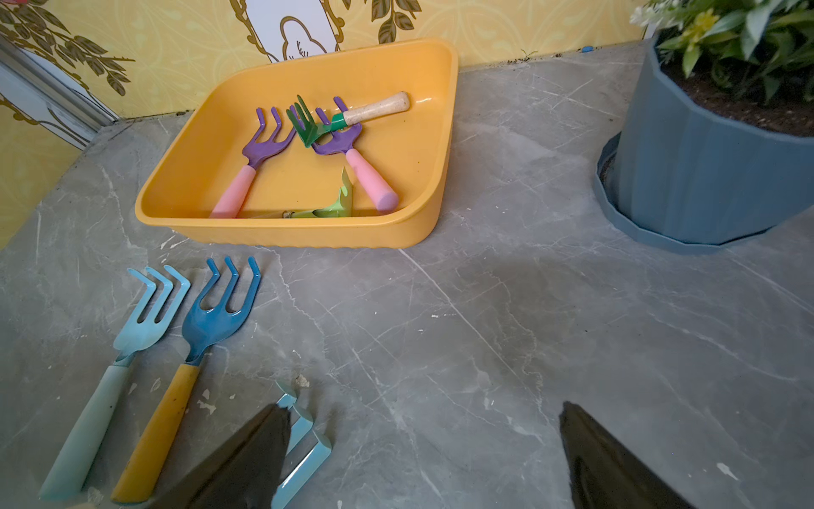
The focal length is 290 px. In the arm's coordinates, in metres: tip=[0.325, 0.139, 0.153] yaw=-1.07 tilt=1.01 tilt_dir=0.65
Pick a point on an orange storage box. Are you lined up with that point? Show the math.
Orange storage box: at (402, 142)
Going straight down, the gripper lands at: (458, 429)
Gap right in the picture: about -0.048 m
Gap up in the picture: about 0.306 m
Picture right, in the arm's axes = (cos(yaw), sin(yaw)) = (cos(-1.07), sin(-1.07)) = (0.480, -0.877)
Picture up, in the arm's axes = (-sin(yaw), cos(yaw)) = (0.877, 0.480)
Move = gap right * picture right + gap up * picture up = -0.048 * (0.480, -0.877) + 0.306 * (0.877, 0.480) = (0.245, 0.189) m
New position = tip + move = (0.325, 0.139) + (0.245, 0.189) = (0.570, 0.328) m
Distance to move = sqrt(0.245^2 + 0.189^2) = 0.309 m
Lined up (within 0.02 m)? 0.309 >= 0.02, so no
